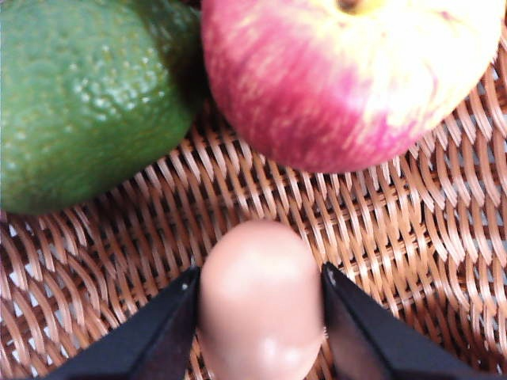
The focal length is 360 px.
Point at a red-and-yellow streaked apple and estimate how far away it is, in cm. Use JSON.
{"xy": [348, 79], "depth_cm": 6.9}
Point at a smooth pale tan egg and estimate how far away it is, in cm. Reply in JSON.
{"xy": [261, 304], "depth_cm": 10.7}
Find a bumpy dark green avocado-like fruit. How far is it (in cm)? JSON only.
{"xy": [80, 95], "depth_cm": 8.6}
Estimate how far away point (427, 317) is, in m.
0.151
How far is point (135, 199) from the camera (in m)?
0.140
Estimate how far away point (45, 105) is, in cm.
8.4
